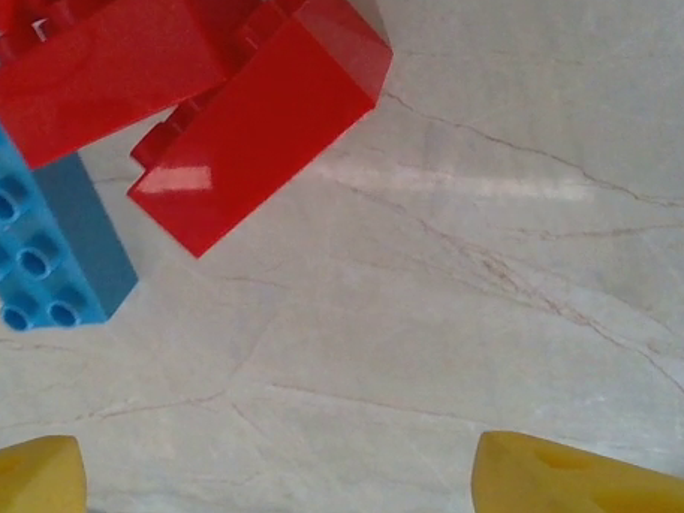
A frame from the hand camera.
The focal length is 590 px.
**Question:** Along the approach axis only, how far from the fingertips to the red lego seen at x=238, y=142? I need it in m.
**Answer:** About 0.030m along the axis.

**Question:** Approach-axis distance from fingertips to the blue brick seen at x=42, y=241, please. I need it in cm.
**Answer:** Around 6.0cm forward.

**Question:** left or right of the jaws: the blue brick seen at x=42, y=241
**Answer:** Left.

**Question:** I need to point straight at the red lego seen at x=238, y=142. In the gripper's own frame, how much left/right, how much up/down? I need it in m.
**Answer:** The gripper should go 0.006m left and 0.043m up.

